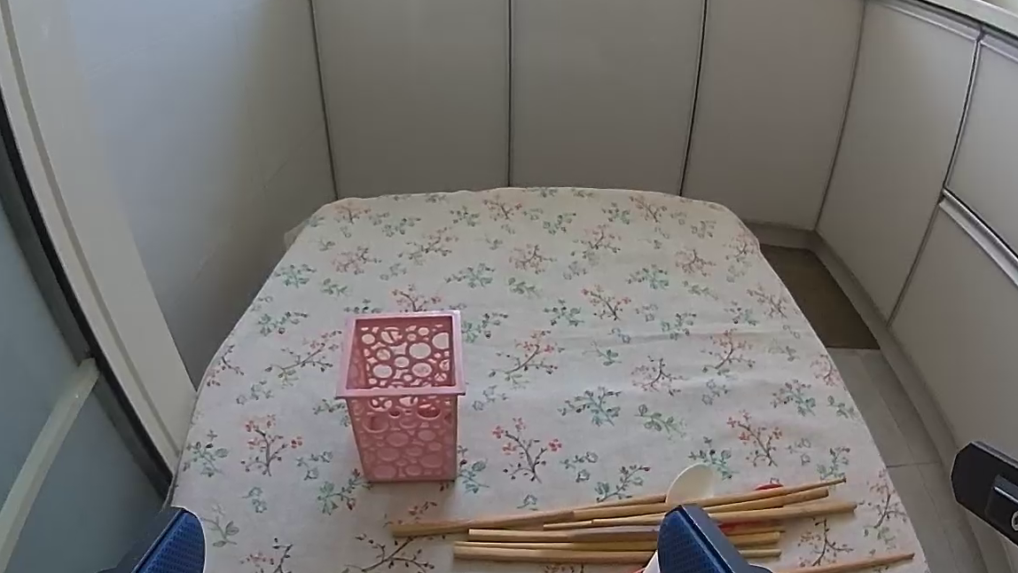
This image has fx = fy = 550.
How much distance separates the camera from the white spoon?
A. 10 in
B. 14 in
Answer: B
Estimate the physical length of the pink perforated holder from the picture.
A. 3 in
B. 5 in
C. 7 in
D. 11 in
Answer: B
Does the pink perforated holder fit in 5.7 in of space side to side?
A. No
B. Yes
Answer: B
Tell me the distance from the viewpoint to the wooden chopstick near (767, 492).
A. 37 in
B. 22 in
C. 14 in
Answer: C
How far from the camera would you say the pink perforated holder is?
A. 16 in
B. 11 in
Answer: A
